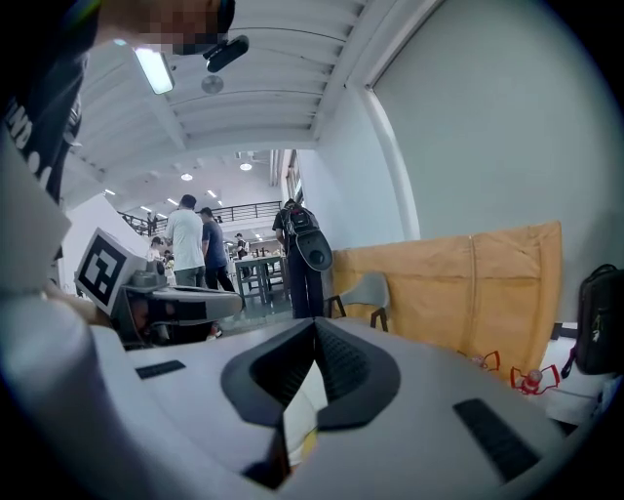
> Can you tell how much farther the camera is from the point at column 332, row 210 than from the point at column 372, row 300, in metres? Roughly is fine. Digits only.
0.8
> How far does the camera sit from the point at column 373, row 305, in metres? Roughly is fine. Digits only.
1.1
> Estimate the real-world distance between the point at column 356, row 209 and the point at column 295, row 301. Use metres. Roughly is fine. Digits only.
1.2
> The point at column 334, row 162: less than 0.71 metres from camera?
No
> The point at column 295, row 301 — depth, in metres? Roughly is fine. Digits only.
1.5
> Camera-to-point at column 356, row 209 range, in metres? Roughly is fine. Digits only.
1.4
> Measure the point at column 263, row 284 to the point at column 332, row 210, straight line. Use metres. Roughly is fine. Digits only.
1.6
